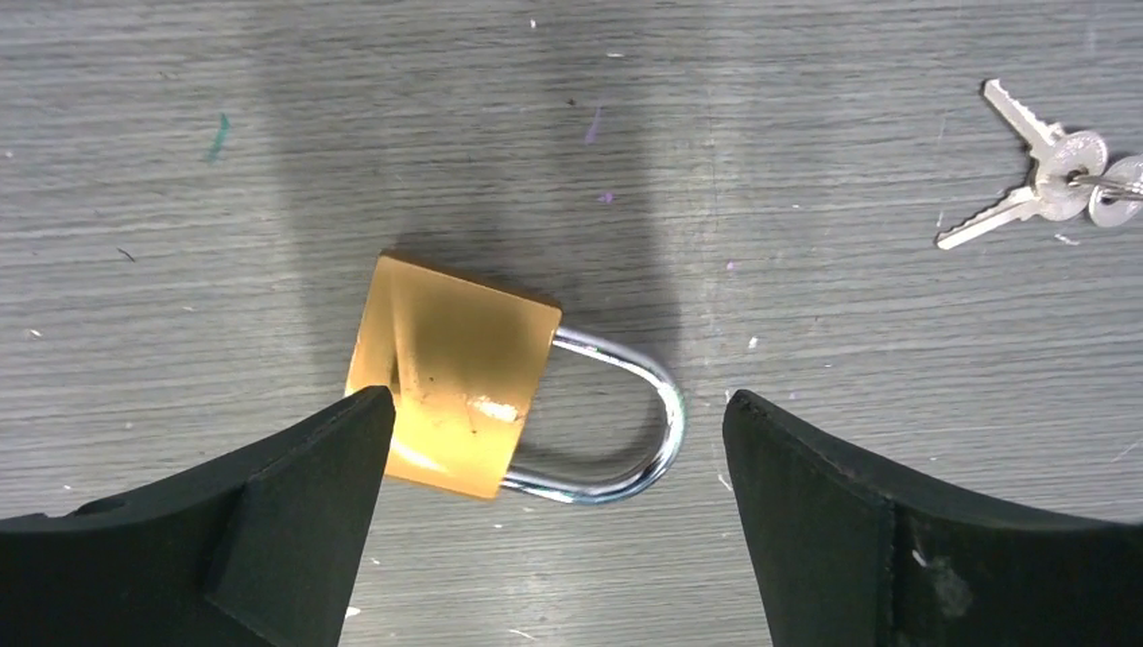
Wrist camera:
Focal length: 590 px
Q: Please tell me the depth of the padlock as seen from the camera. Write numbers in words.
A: fifteen centimetres
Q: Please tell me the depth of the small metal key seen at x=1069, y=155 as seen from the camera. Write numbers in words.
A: sixteen centimetres
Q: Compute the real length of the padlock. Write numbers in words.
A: ten centimetres
